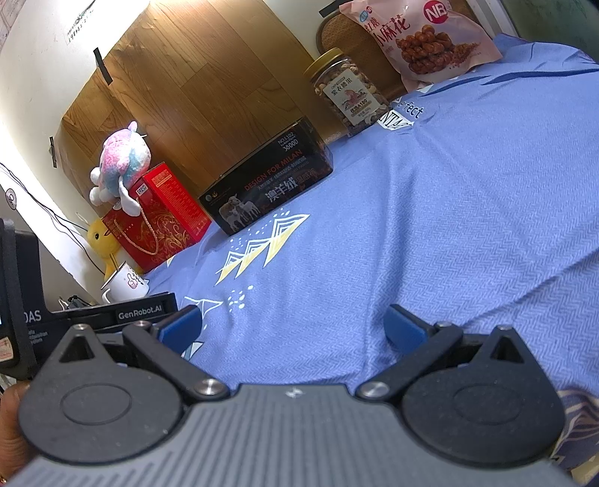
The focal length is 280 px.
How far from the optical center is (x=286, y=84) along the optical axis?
1.672 ft

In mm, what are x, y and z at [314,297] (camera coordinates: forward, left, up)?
(199, -16, -41)

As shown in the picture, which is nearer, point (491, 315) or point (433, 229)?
point (491, 315)

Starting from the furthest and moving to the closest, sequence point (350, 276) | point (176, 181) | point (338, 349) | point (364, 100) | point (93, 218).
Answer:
1. point (93, 218)
2. point (176, 181)
3. point (364, 100)
4. point (350, 276)
5. point (338, 349)

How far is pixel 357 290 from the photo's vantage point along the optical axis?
176 millimetres

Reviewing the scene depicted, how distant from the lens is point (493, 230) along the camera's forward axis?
133mm

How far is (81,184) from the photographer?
654mm

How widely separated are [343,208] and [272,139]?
16.3 cm

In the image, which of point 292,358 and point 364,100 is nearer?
point 292,358

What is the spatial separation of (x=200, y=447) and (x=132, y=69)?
2.380ft

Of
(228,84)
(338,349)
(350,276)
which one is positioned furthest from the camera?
(228,84)

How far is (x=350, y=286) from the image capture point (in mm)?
183

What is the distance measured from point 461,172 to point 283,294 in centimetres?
17.4

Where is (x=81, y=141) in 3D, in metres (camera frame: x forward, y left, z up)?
(0.578, 0.591, 0.277)

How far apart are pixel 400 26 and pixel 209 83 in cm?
39.6

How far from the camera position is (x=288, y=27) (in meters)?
0.44

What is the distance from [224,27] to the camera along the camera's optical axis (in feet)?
1.44

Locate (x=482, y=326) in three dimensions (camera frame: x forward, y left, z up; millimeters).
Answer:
(103, -87, -40)

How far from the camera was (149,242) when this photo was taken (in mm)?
595

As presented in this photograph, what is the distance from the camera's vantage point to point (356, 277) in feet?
0.61

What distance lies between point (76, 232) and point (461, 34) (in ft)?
3.73

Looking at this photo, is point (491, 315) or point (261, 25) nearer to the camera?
point (491, 315)

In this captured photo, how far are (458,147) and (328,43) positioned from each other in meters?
0.40
